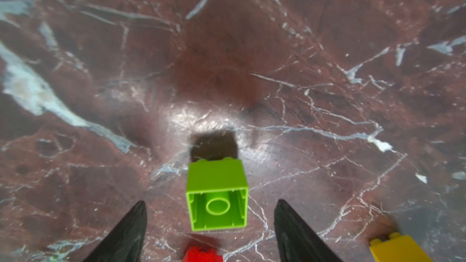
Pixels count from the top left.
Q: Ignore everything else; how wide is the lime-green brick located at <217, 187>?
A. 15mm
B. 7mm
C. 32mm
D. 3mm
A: C
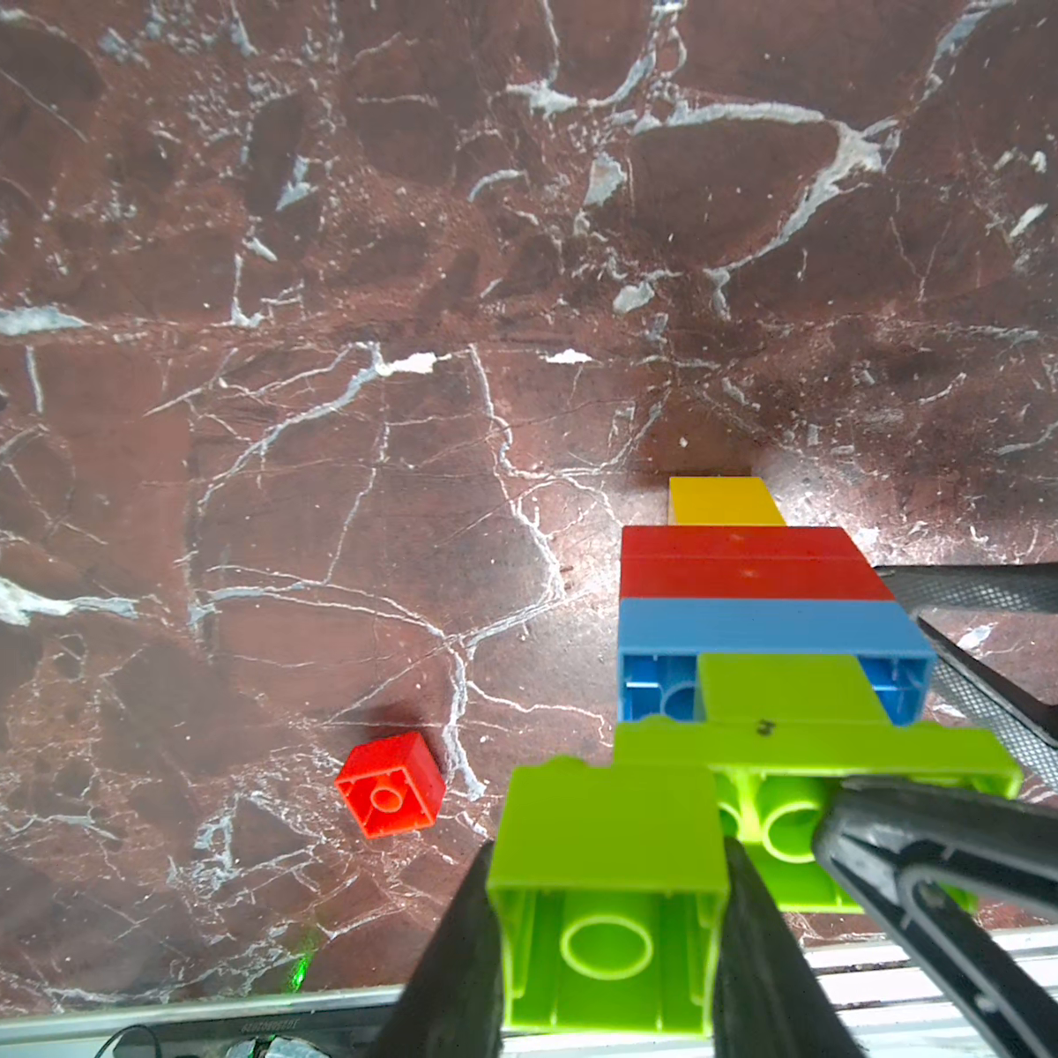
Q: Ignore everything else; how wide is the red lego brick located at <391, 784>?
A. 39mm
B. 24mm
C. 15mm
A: A
